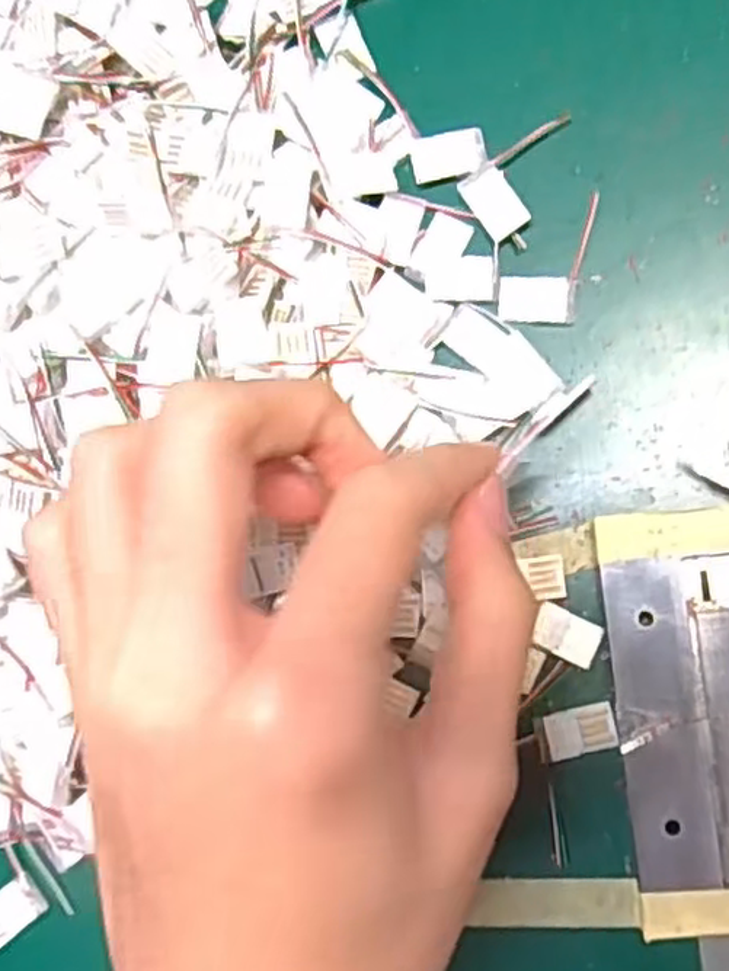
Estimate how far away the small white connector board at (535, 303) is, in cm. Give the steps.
Edge pixels: (497, 299), (574, 301)
True size ≈ 2.0 cm
Size in pixels = sqrt((574 - 497)^2 + (301 - 299)^2) = 77 px
Focal length ≈ 920 px
Distance = focal length * true size / size in pixels = 920 * 2.0 / 77 = 23.9 cm
